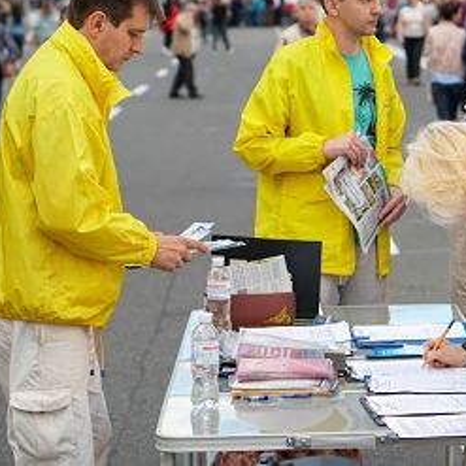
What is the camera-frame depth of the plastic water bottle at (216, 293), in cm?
577.3
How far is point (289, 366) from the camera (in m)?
5.273
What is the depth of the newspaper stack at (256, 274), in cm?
607.4
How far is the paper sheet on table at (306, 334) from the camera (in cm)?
579.3
